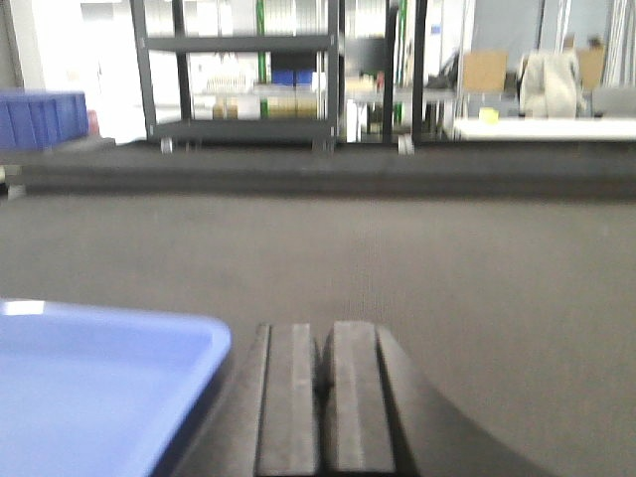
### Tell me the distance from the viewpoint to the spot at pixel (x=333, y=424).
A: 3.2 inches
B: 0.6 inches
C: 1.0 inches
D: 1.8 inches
A

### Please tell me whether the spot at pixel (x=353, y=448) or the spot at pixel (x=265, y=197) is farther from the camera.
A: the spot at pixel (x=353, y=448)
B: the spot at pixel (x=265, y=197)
B

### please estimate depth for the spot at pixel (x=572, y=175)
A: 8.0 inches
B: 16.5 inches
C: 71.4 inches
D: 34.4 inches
D

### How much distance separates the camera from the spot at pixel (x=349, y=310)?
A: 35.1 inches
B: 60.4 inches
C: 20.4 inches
C

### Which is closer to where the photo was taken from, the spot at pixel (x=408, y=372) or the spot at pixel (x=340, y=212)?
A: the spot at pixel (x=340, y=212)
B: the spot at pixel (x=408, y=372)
B

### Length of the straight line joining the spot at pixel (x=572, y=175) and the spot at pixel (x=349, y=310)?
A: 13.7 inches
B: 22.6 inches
B

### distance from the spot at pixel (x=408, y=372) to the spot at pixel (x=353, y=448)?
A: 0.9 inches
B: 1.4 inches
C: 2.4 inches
A

